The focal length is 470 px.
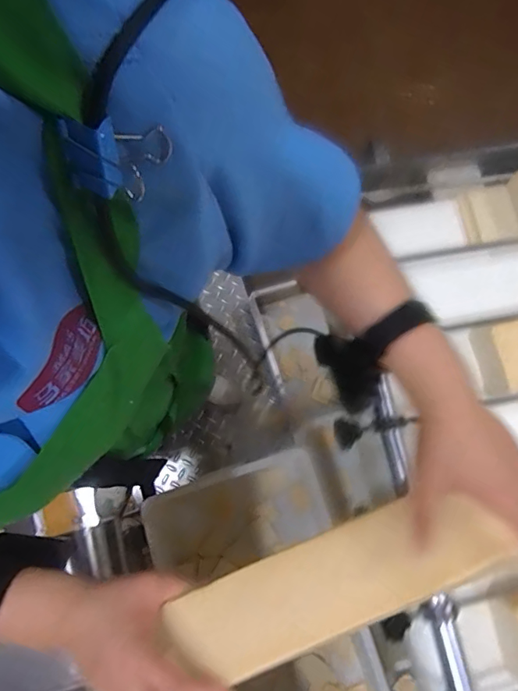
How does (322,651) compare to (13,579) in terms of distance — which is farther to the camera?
(322,651)

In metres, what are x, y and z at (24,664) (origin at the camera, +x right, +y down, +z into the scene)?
(-0.258, 0.352, 0.523)

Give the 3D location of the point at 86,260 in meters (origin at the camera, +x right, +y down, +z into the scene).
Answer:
(-0.074, -0.036, 0.202)

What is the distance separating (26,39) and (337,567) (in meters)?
0.412

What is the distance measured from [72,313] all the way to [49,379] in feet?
0.107

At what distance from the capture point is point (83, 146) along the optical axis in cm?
15.8

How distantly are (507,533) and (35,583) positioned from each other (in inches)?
15.15

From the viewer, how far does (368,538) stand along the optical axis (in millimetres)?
408

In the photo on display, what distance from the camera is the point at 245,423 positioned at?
1.374 meters

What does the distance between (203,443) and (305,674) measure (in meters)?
0.614

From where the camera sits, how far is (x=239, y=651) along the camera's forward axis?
15.31 inches

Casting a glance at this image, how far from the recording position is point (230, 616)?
1.332ft

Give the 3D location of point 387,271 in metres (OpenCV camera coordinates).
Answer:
(0.102, -0.058, 0.376)

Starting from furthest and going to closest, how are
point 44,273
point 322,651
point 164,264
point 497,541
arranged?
1. point 322,651
2. point 497,541
3. point 164,264
4. point 44,273

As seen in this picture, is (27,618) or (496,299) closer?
(27,618)

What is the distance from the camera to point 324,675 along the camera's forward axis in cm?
110.7

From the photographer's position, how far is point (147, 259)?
0.228 metres

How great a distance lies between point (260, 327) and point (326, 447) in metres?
0.405

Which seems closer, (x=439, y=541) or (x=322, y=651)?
(x=439, y=541)

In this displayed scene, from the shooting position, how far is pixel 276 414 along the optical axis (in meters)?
1.417

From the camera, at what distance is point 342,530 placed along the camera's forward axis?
42.1cm

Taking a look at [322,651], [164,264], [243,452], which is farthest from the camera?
[243,452]

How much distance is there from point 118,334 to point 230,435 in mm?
1154
